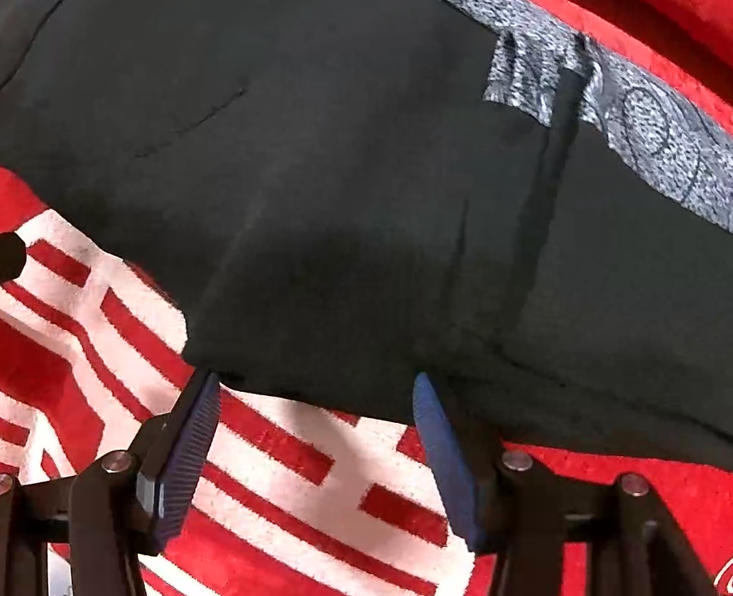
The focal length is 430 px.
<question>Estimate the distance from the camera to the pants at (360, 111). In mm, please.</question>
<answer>154 mm</answer>
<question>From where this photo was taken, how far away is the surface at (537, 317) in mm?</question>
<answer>140 mm</answer>
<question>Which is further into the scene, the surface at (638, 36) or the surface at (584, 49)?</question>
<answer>The surface at (638, 36)</answer>
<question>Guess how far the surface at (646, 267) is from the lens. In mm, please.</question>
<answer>139 mm</answer>
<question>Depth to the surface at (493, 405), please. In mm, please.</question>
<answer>145 mm</answer>
